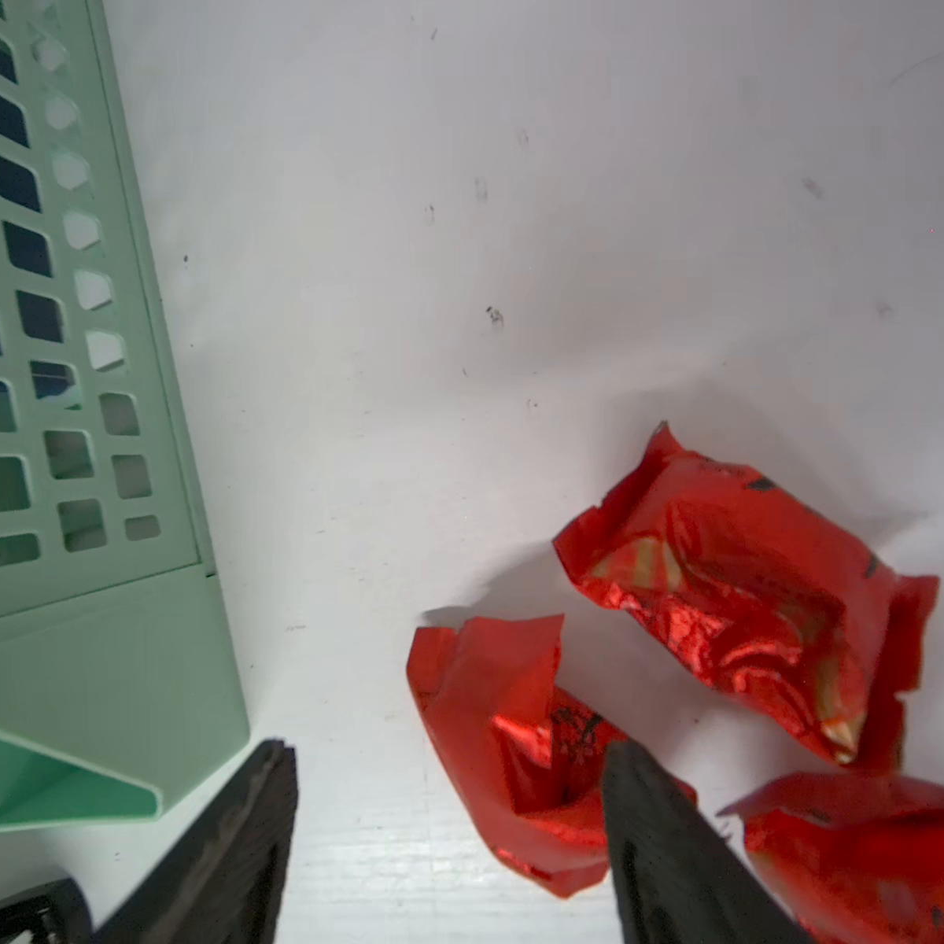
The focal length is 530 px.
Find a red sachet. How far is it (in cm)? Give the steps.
Pixel: (783, 614)
Edges: (708, 684), (811, 510)
Size in pixels = √((811 - 708)² + (684 - 510)²) = 202 px
Physical size ≈ 4.5 cm
Distance from the camera = focal length · physical size / size in pixels = 530 · 4.5 / 202 = 11.8 cm
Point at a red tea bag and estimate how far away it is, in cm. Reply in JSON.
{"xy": [878, 853], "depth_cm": 10.9}
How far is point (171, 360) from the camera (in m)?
0.201
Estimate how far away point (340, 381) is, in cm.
18.3
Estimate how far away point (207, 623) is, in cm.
19.1
